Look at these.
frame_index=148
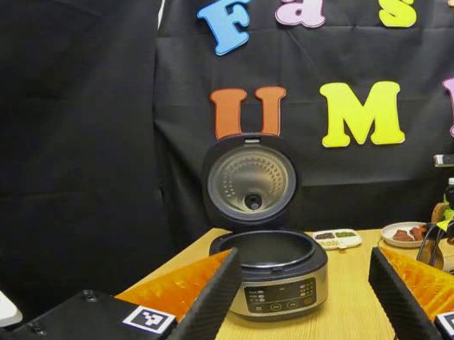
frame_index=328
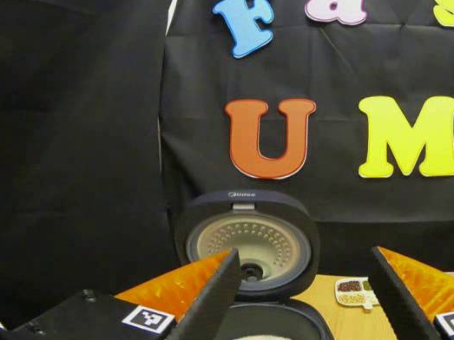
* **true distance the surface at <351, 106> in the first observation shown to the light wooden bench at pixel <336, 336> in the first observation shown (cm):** 93.8
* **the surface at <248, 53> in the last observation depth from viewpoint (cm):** 90.9
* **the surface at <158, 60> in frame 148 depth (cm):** 115.8
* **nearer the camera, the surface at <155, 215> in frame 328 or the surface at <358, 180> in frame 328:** surface at <358, 180> in frame 328
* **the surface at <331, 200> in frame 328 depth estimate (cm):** 83.3
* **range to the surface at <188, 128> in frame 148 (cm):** 116.2
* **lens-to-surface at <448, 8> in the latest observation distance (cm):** 55.4
